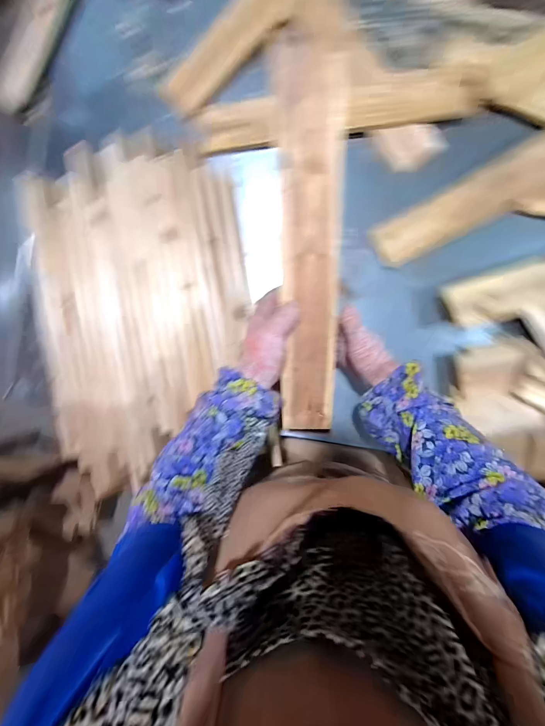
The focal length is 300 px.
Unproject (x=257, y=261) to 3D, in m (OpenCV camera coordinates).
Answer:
(-0.026, -0.174, 0.517)

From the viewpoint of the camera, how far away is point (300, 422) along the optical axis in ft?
1.574

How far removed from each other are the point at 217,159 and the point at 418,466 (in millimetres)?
578

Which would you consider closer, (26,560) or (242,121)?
(242,121)

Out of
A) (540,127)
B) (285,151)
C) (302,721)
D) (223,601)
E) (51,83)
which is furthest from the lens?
(51,83)

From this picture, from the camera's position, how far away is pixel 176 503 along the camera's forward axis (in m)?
0.348

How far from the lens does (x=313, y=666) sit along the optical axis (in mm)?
162

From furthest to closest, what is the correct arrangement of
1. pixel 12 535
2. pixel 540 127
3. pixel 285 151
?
pixel 12 535 → pixel 540 127 → pixel 285 151

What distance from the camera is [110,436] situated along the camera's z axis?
1.800ft

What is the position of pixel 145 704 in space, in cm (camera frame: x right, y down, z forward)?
(-6.1, 16.5, 14.6)

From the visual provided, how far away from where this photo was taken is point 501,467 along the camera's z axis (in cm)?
34.3

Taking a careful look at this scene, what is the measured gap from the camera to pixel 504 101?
1.735 ft

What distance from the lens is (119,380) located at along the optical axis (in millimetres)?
538

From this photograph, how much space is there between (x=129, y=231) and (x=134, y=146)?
5.71 inches

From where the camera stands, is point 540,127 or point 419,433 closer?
point 419,433

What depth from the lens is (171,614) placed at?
0.582 ft

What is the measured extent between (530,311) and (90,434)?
82.2cm

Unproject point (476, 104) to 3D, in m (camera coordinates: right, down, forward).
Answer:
(0.373, -0.473, 0.553)

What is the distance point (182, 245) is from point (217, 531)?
0.447 m

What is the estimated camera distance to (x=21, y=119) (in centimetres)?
57.5

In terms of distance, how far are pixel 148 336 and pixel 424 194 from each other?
63.7 cm

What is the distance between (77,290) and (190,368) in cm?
23.9

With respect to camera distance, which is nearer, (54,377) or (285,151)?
(285,151)
